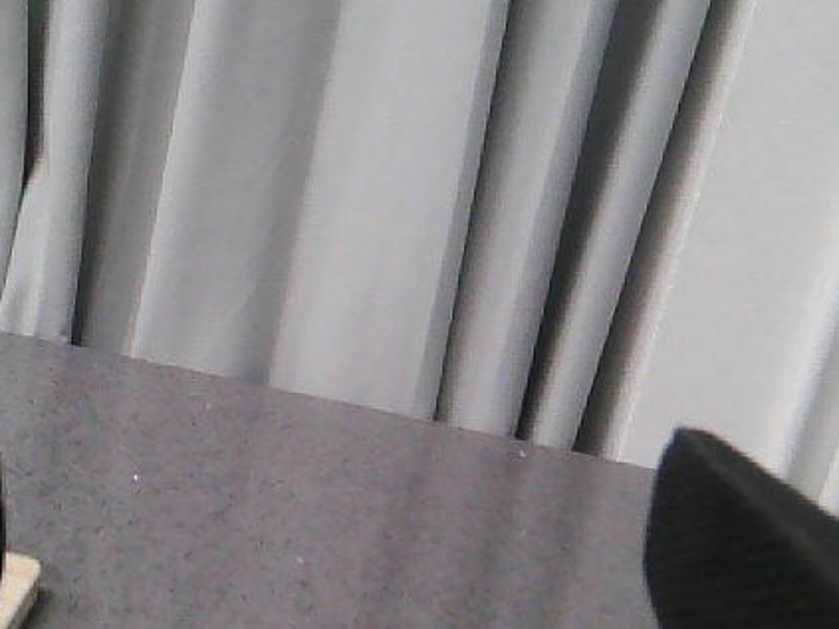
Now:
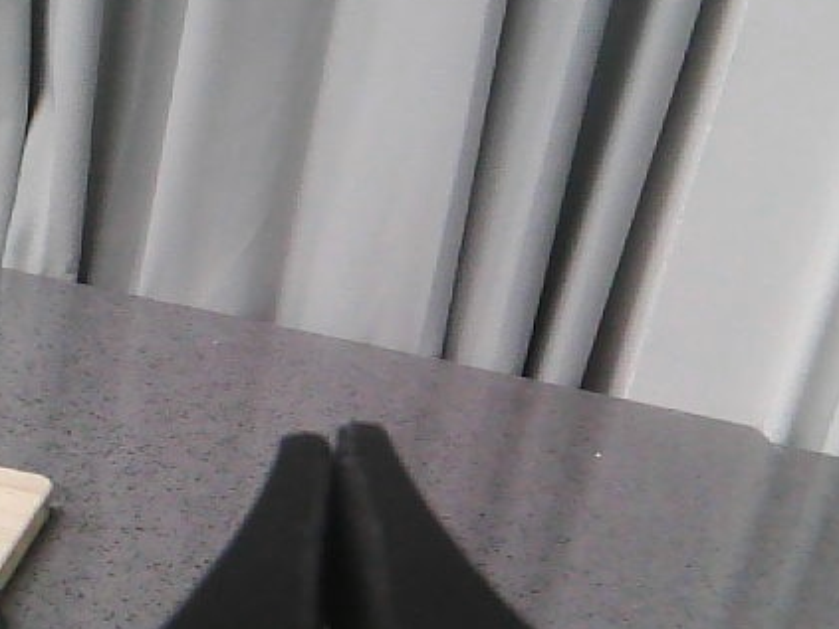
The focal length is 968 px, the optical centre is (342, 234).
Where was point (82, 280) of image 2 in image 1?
[76, 342]
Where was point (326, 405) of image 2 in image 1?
[317, 473]
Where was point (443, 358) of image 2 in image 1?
[436, 418]
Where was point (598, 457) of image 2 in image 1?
[590, 524]
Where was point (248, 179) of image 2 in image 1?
[242, 240]
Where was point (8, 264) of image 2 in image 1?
[2, 327]
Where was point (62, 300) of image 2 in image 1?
[55, 364]
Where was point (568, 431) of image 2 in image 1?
[561, 496]
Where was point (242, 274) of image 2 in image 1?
[236, 335]
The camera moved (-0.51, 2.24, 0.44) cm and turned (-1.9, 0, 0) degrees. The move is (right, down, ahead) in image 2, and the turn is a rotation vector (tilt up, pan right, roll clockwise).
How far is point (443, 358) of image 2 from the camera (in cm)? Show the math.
Match in image 1: (436, 418)
Lens distortion: small
Without the rotation = (436, 418) rotated by (1.9, 0, 0) degrees = (435, 385)
Parallax in y = 385 - 358 = 27 px
Pixels from centre = 385 - 234 = 151 px
Depth = (focal length · move down - pixels from centre · move ahead) / parallax = (968 · 2.24 - 151 · 0.44) / 27 = (2168.32 - 66.44) / 27 = 2101.88 / 27 = 77.8 cm
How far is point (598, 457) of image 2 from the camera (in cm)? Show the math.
Match in image 1: (590, 524)
Lens distortion: small
Without the rotation = (590, 524) rotated by (1.9, 0, 0) degrees = (588, 489)
Parallax in y = 489 - 457 = 32 px
Pixels from centre = 489 - 234 = 255 px
Depth = (focal length · move down - pixels from centre · move ahead) / parallax = (968 · 2.24 - 255 · 0.44) / 32 = (2168.32 - 112.2) / 32 = 2056.12 / 32 = 64.3 cm
